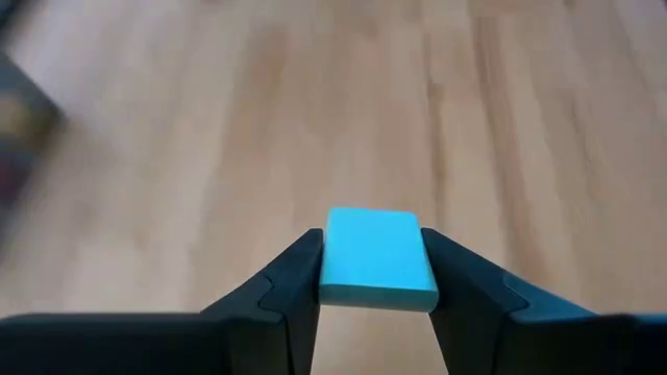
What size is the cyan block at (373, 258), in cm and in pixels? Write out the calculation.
Actual size ≈ 2.8 cm
Edges: (323, 255), (428, 263)
Size in pixels = √((428 − 323)² + (263 − 255)²) = 105 px
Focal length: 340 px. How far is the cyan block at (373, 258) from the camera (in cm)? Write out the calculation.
Depth = focal length × actual size ÷ size in pixels = 340 × 2.8 ÷ 105 = 9.1 cm
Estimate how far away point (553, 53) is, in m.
0.317
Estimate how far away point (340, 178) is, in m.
0.282
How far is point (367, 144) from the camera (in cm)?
29.3
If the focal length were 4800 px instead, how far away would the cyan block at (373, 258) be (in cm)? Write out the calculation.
Depth = focal length × actual size ÷ size in pixels = 4800 × 2.8 ÷ 105 = 128.0 cm
